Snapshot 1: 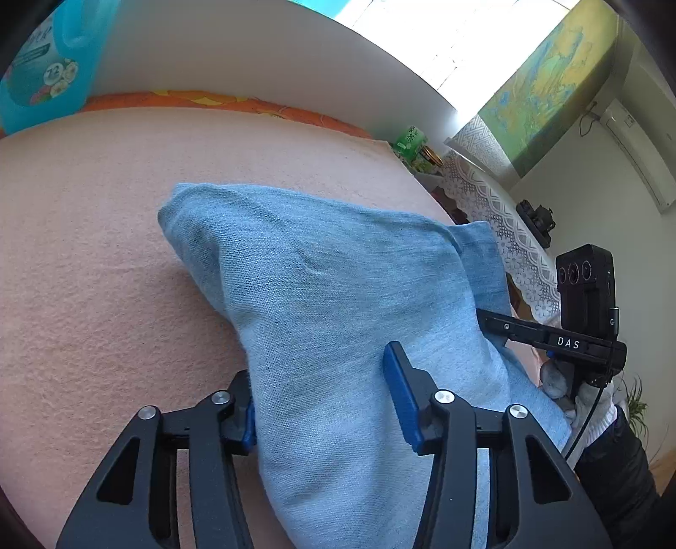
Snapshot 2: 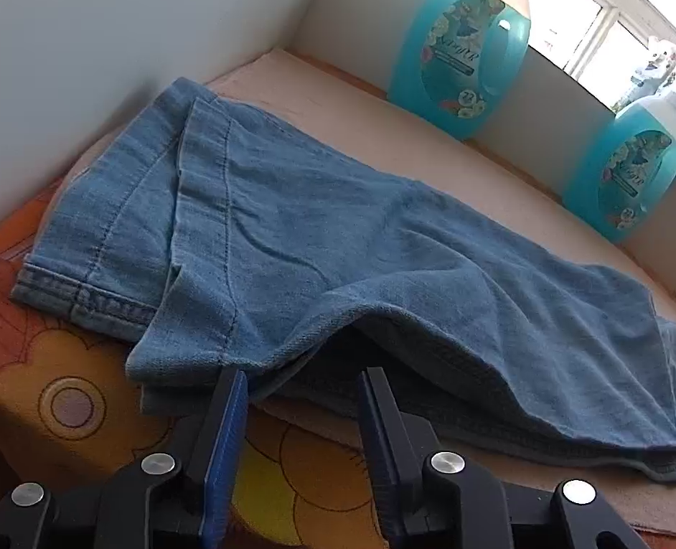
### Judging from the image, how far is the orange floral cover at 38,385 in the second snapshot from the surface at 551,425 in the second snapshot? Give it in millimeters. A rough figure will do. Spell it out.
Two hundred thirty-four millimetres

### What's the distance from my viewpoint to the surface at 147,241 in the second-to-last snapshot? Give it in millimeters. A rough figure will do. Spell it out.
One hundred twenty-five millimetres

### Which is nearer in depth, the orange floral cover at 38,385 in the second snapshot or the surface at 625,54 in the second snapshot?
The orange floral cover at 38,385 in the second snapshot

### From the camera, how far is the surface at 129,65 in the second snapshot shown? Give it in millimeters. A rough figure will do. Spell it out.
Two hundred thirty-two millimetres

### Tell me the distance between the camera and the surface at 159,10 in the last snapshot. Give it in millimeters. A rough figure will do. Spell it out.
Two hundred twenty-seven millimetres

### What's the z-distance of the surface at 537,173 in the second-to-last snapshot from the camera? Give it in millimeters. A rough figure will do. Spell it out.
One thousand four hundred millimetres

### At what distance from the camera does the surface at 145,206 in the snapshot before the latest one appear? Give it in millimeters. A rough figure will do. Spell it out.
One hundred thirty-six millimetres

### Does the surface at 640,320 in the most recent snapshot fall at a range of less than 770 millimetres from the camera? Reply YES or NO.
YES

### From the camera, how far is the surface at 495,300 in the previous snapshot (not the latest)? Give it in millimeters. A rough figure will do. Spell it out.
Two hundred two millimetres

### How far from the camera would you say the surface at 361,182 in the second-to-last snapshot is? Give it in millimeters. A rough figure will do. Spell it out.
Three hundred fifteen millimetres

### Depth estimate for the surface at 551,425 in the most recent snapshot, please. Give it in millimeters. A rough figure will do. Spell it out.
Two hundred three millimetres

